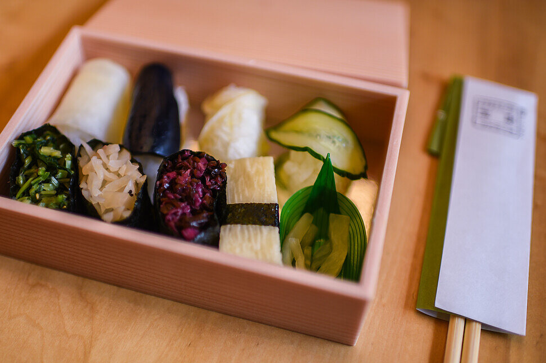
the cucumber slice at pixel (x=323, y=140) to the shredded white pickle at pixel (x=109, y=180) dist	9.4 centimetres
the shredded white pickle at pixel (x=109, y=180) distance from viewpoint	25.2 centimetres
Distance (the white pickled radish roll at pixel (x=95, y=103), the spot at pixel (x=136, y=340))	11.2 centimetres
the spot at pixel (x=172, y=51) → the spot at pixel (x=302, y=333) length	14.9 centimetres
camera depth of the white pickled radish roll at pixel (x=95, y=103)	28.9 centimetres
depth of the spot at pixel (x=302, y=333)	25.2 centimetres
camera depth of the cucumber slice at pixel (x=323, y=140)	27.4 centimetres
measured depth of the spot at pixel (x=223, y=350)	24.8 centimetres
